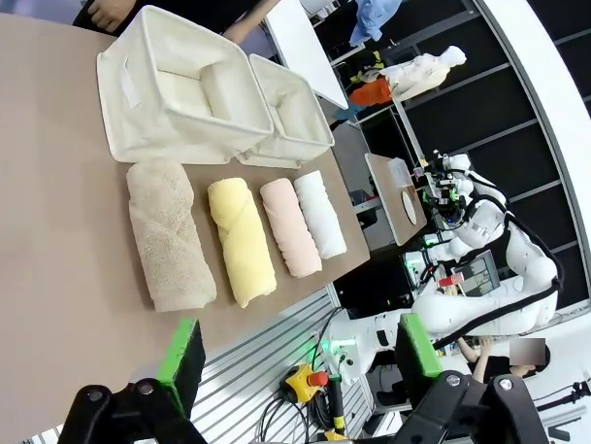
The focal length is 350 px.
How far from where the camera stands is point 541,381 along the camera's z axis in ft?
8.437

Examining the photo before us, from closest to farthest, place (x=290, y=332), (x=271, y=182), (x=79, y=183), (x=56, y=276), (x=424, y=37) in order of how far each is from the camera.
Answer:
(x=56, y=276), (x=79, y=183), (x=271, y=182), (x=290, y=332), (x=424, y=37)

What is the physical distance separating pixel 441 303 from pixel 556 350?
3350 millimetres

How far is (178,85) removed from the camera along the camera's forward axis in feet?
2.128

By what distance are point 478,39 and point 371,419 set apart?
454.2 cm

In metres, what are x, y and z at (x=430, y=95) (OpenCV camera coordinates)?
(1.771, -1.662, 4.205)

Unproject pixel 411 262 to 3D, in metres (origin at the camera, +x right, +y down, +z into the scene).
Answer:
(0.693, 0.241, 2.011)

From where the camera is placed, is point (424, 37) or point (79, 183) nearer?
point (79, 183)

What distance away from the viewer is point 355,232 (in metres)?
1.170

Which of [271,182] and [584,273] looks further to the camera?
[584,273]

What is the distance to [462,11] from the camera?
3741 mm

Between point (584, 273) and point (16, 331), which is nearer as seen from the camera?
point (16, 331)

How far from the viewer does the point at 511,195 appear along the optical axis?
12.603 feet

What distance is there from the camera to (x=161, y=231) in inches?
16.78

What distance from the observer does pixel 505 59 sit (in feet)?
11.783

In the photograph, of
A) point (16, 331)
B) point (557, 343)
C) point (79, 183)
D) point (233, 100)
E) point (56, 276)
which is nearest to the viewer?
point (16, 331)

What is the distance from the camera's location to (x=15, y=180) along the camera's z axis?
0.332m

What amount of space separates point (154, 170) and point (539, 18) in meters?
4.957

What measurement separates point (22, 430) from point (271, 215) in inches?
24.03

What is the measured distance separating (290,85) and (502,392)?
949mm

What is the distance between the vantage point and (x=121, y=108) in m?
0.464

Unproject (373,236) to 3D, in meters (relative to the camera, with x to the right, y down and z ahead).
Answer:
(0.673, 0.125, 3.007)

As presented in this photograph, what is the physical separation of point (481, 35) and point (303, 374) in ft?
15.313
